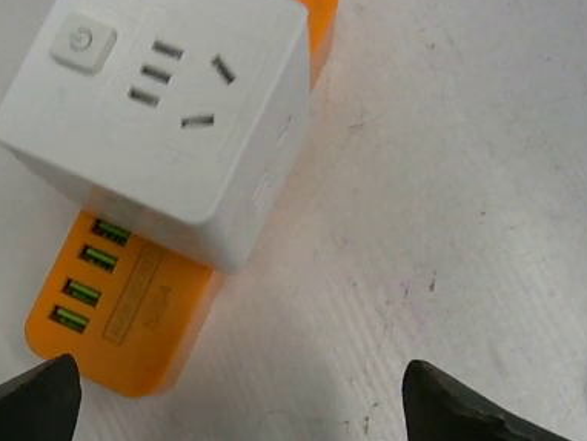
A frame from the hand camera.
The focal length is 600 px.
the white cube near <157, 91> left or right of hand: left
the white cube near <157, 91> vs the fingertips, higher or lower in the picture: higher
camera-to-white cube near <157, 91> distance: 13.8cm
